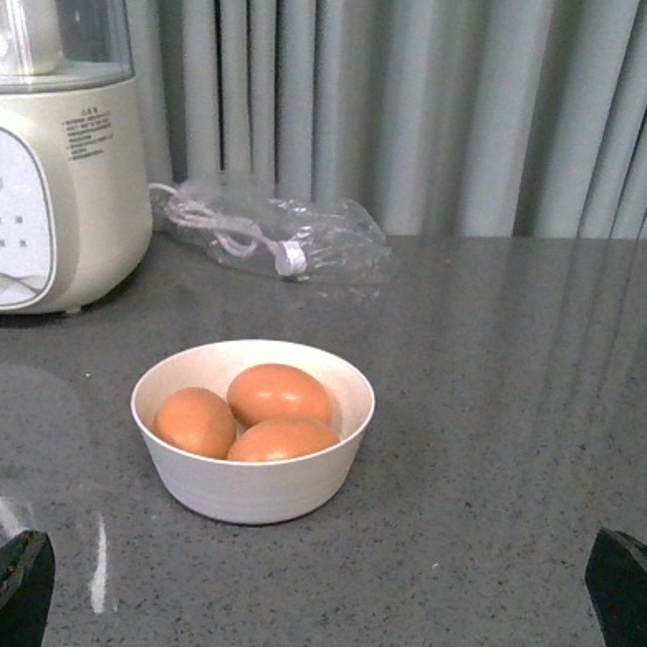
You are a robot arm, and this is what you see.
Relative to the fingertips, is the top egg at (265, 392) or the white bowl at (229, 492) nearer? Measured against the top egg at (265, 392) and the white bowl, the gripper tips sit closer to the white bowl.
